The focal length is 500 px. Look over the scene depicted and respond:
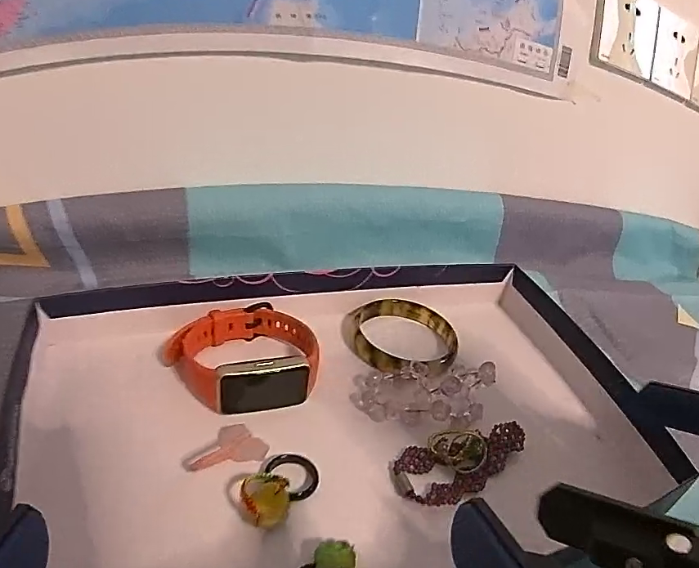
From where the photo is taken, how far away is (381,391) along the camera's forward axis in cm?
23.8

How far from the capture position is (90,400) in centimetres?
20.5

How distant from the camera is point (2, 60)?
0.780 ft

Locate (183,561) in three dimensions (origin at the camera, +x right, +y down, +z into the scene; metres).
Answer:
(-0.056, 0.097, 0.149)

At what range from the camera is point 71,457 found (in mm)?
176

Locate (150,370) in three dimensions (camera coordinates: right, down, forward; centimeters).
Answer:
(-9.7, 4.1, 22.9)

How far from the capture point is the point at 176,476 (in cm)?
18.1

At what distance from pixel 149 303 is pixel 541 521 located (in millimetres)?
209

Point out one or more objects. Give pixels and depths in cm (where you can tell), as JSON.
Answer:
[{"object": "pink hair clip", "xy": [224, 451], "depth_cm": 19.3}, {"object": "clear bead bracelet", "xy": [420, 394]}, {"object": "green ring", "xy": [326, 560]}, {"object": "yellow ring", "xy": [265, 502]}, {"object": "orange watch", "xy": [244, 361]}, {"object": "purple bead bracelet", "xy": [476, 480]}]

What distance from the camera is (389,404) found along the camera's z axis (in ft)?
0.759

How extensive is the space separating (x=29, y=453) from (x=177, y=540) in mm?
78

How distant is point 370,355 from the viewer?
260mm

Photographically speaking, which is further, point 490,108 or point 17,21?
point 490,108

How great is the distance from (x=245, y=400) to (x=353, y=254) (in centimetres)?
18.2

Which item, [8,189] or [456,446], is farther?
[8,189]

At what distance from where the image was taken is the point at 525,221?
0.422 m

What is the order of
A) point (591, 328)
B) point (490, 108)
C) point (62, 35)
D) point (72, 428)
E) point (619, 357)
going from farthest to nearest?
1. point (490, 108)
2. point (591, 328)
3. point (619, 357)
4. point (62, 35)
5. point (72, 428)

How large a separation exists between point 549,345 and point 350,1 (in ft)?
0.834
